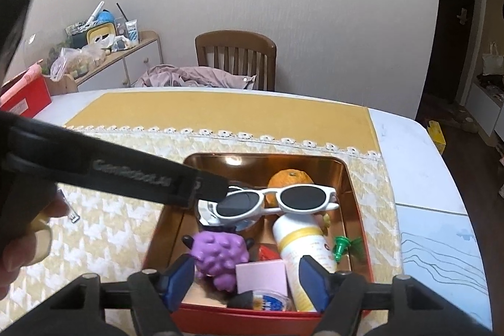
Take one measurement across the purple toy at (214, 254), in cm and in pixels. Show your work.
Real size ≈ 4.2 cm
Edge pixels: (212, 279), (217, 232)
Size in the image = √((217 − 212)² + (279 − 232)²) = 47 px
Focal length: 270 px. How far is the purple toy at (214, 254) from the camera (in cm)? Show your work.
Depth = focal length × real size / size in the image = 270 × 4.2 / 47 = 24.1 cm
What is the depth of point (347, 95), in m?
1.164
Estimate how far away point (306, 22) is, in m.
0.980
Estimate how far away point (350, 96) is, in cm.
116.4
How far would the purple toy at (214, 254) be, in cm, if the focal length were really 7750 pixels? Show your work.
Depth = focal length × real size / size in the image = 7750 × 4.2 / 47 = 692.6 cm
